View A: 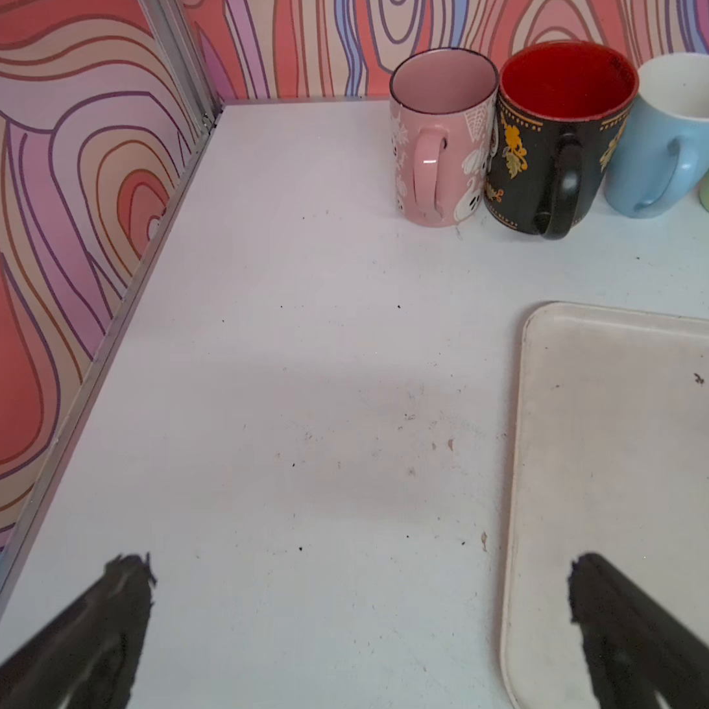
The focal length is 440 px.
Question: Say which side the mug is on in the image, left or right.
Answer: right

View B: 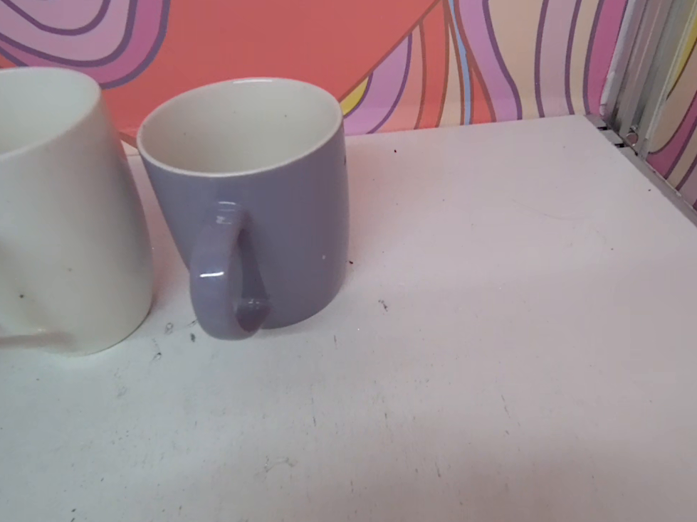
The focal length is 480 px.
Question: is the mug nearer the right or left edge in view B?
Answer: left

